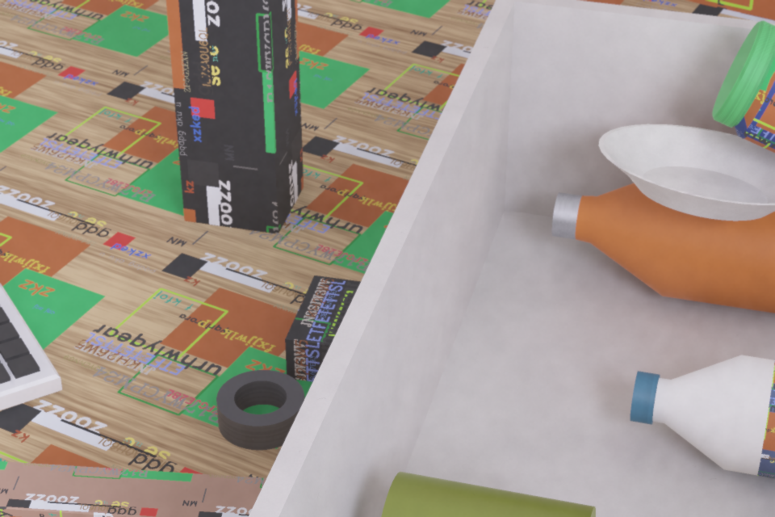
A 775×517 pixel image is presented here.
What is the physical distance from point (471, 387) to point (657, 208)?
16.9 centimetres

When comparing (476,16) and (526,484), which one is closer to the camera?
(526,484)

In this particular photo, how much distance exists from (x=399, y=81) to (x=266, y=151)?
254 millimetres

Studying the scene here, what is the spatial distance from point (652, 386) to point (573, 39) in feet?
0.884

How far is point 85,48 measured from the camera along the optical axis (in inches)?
55.85

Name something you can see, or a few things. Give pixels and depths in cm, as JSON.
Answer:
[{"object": "plate", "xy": [695, 170], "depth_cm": 107.1}, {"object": "box", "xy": [316, 325], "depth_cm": 104.3}]

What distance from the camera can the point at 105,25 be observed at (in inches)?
57.27

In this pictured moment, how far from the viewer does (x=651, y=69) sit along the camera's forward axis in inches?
43.80

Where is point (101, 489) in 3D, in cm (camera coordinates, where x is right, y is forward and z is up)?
(-15.6, 90.0, -12.6)

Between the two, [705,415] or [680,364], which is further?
[680,364]

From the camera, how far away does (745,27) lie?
42.47 inches

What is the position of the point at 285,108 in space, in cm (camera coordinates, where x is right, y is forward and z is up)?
(-7.1, 115.6, 10.5)

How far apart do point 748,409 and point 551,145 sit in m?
0.298

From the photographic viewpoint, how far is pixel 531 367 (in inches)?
41.56

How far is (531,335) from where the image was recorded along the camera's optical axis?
1.083 m

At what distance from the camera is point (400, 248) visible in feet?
2.855

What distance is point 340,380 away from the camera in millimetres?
780

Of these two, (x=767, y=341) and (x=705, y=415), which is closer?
(x=705, y=415)
